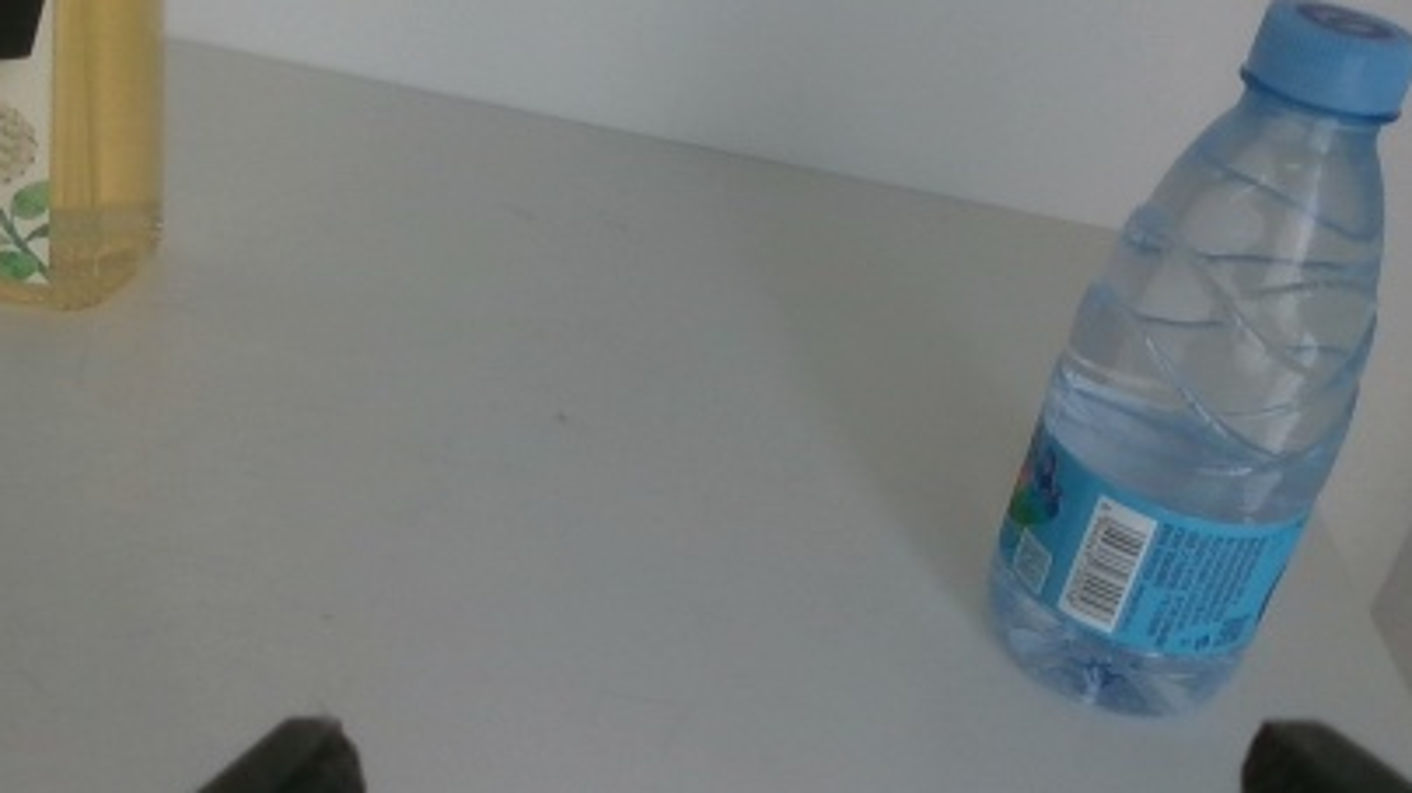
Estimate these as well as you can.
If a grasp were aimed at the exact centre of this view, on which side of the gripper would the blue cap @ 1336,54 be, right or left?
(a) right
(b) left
a
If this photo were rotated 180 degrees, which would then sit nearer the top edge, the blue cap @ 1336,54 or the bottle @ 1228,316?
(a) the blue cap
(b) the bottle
b
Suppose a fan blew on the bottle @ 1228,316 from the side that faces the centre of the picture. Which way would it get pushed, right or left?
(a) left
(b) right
b
